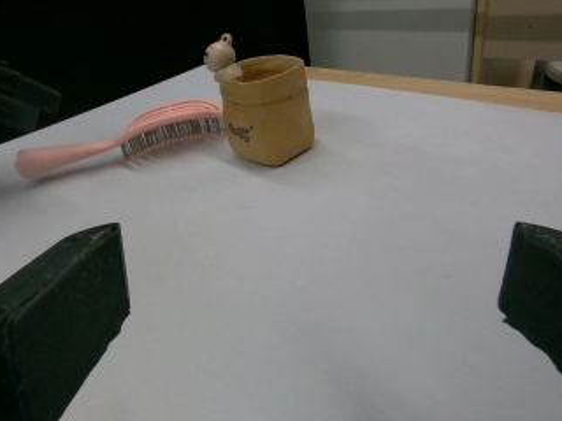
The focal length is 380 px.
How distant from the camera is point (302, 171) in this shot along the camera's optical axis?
32.3 centimetres

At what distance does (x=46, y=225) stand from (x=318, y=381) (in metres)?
0.278

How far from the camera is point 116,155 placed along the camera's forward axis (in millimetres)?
430

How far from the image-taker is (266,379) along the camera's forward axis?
0.173 metres

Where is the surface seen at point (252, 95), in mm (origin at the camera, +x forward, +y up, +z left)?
(299, 90, 23)

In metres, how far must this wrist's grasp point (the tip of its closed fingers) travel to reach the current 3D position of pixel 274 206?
0.175

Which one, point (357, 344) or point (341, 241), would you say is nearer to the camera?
point (357, 344)

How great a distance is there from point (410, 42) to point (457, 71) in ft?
0.682

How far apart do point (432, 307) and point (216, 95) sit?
442 millimetres

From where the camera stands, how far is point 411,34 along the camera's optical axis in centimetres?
142.2

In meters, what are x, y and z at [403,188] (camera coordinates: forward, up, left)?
(0.275, 0.016, -0.088)

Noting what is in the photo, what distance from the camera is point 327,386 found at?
6.50 inches

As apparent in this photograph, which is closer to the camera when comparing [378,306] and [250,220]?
[378,306]

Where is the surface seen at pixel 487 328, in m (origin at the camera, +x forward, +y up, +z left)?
(0.174, -0.054, -0.094)

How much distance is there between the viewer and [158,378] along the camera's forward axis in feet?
0.604

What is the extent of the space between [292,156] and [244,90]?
71 mm

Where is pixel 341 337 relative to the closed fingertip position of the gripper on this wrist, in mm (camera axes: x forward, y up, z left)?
(72, -55, -21)

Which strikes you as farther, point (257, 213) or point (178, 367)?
point (257, 213)

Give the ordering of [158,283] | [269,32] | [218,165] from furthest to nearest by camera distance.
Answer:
[269,32], [218,165], [158,283]

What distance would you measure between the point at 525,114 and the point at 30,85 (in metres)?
0.467

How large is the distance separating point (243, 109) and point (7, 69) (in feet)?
0.808

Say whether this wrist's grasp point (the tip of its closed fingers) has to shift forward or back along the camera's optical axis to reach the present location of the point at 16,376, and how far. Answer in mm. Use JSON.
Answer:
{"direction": "back", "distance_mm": 56}

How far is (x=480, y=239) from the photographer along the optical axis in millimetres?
219

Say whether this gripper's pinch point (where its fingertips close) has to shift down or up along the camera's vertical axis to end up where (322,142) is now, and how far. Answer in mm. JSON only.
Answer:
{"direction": "up", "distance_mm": 70}

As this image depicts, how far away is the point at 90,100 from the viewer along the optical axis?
4.156ft

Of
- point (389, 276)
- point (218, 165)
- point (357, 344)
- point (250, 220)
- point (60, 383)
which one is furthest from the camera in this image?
point (218, 165)

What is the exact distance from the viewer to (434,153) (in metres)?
0.306
